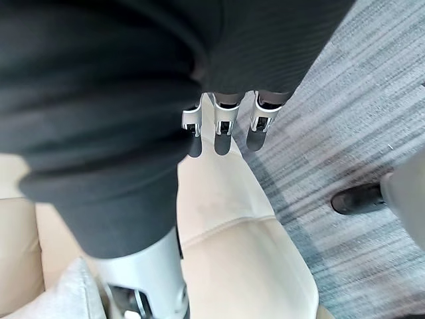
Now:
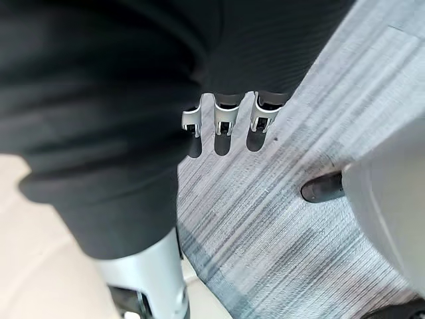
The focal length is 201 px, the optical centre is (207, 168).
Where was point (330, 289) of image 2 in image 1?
out of view
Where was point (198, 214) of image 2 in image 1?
[297, 159]
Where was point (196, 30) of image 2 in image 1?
on the gripper
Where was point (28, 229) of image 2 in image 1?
hidden
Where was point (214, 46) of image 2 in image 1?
on the gripper
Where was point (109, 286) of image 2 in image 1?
on the gripper
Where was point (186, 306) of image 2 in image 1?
on the gripper
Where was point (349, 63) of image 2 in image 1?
out of view
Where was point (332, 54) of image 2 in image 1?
out of view
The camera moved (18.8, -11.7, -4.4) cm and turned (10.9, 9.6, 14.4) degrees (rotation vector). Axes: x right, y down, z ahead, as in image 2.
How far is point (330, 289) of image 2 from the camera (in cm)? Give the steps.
In image 1: out of view, so can't triangulate
Depth ~ 49.7 cm
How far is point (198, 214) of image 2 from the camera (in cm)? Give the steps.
In image 1: (297, 159)
Lens distortion: small
Corrected for the turn = (297, 159) rotated by (-10.9, -9.6, -14.4) degrees = (259, 180)
Parallax in x = 259 - 198 = 61 px
Pixels from centre = 259 - 207 = 52 px
Depth = (focal length * move right - pixels from centre * move ahead) / parallax = (201 * 18.8 - 52 * (-4.4)) / 61 = (3778.8 - (-228.8)) / 61 = 4007.6 / 61 = 65.7 cm
